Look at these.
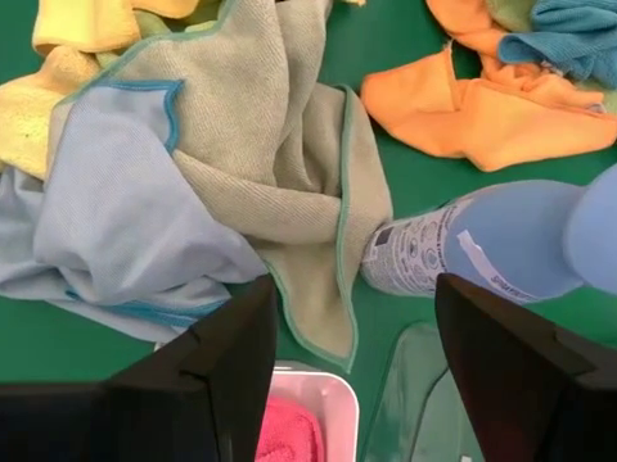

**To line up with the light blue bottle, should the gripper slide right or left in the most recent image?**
Right.

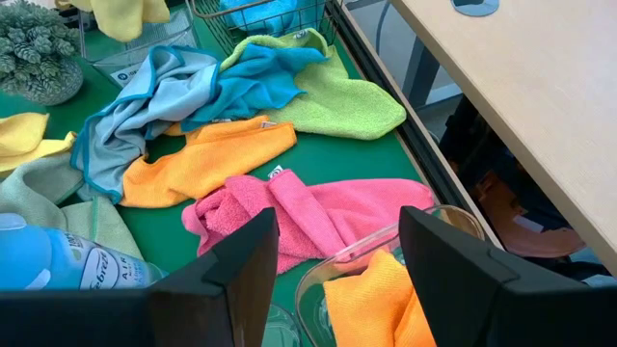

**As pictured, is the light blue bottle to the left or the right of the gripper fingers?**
Left.

